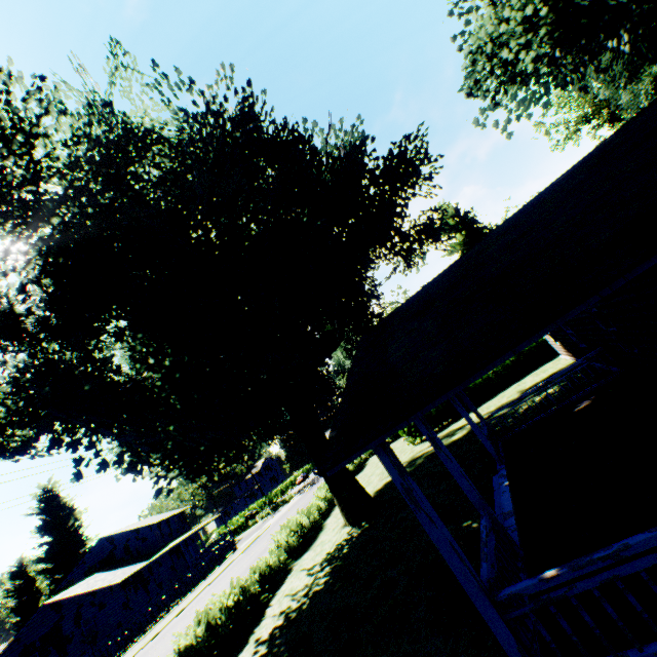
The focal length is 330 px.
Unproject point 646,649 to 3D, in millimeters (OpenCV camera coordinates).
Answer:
(3389, 3422, 3504)

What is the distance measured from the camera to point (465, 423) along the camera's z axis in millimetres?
20953

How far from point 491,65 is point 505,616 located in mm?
22357

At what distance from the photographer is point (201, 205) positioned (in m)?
13.1

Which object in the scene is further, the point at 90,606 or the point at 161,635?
the point at 90,606

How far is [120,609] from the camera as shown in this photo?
30.9m

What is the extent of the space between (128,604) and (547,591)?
42.0 meters

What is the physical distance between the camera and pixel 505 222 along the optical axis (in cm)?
845

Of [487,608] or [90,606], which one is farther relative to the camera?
[90,606]

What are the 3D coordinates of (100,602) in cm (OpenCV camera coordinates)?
(-2130, 2552, 3064)

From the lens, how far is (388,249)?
20453 millimetres

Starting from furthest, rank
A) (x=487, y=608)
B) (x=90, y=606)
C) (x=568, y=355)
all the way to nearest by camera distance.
1. (x=90, y=606)
2. (x=568, y=355)
3. (x=487, y=608)

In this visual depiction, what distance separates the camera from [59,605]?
3056 cm

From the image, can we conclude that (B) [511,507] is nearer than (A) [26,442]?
Yes

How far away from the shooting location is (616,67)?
14.4 metres

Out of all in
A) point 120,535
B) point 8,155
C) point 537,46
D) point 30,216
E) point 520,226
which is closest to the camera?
point 520,226

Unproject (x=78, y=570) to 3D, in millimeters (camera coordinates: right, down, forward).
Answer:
(-30366, 29369, 39906)

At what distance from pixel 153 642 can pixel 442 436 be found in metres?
22.6

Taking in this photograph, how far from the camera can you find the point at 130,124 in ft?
41.3

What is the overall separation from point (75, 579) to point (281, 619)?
45.4m

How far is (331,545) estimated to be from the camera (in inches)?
603

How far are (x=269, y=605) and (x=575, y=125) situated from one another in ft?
174

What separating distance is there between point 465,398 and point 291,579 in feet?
36.1
